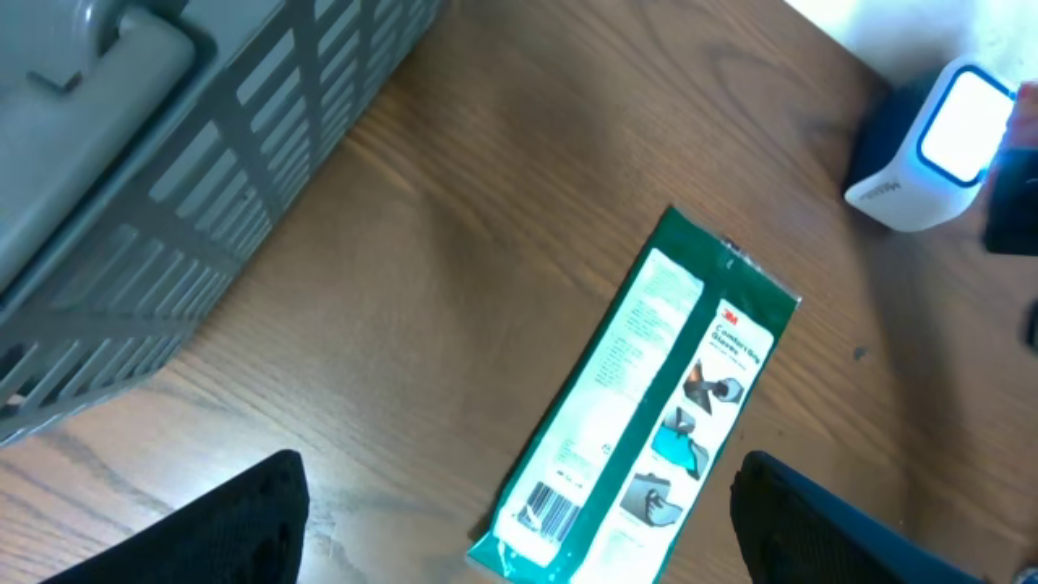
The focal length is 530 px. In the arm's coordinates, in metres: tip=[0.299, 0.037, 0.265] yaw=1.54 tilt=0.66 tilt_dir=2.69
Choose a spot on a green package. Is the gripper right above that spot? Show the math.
Green package: at (604, 485)
Where the gripper would land: (398, 396)
Gap right in the image ≈ 0.143 m
Gap up in the image ≈ -0.063 m
Image right, in the arm's axes = (cos(yaw), sin(yaw)) = (cos(1.54), sin(1.54)) = (0.031, 1.000)
Image up, in the arm's axes = (-sin(yaw), cos(yaw)) = (-1.000, 0.031)
Move = gap right × image right + gap up × image up = 0.143 × (0.031, 1.000) + (-0.063) × (-1.000, 0.031) = (0.067, 0.141) m
Target = tip + move = (0.299, 0.037) + (0.067, 0.141) = (0.366, 0.178) m
Length of the move = √(0.067² + 0.141²) = 0.156 m
Lined up (within 0.02 m)? 0.156 ≥ 0.02, so no
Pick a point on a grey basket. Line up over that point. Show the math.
Grey basket: at (114, 286)
Where the gripper would land: (398, 396)
Gap right in the image ≈ -0.097 m
Gap up in the image ≈ 0.043 m
Image right, in the arm's axes = (cos(yaw), sin(yaw)) = (cos(1.54), sin(1.54)) = (0.031, 1.000)
Image up, in the arm's axes = (-sin(yaw), cos(yaw)) = (-1.000, 0.031)
Move = gap right × image right + gap up × image up = -0.097 × (0.031, 1.000) + 0.043 × (-1.000, 0.031) = (-0.046, -0.096) m
Target = tip + move = (0.299, 0.037) + (-0.046, -0.096) = (0.253, -0.059) m
Length of the move = √((-0.046)² + (-0.096)²) = 0.106 m
Lined up to begin with (within 0.02 m)? 0.106 ≥ 0.02, so no
